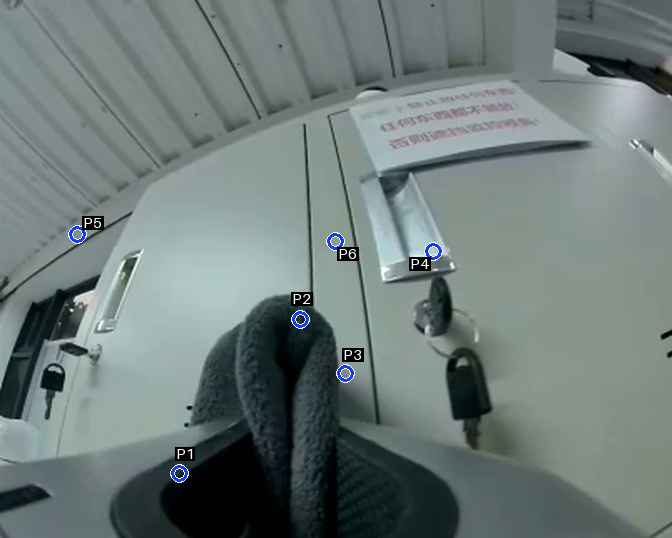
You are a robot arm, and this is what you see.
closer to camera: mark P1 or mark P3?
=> mark P1
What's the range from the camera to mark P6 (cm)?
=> 17.9
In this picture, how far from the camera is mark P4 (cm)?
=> 15.6
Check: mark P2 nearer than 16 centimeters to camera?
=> Yes.
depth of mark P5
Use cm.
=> 139.5
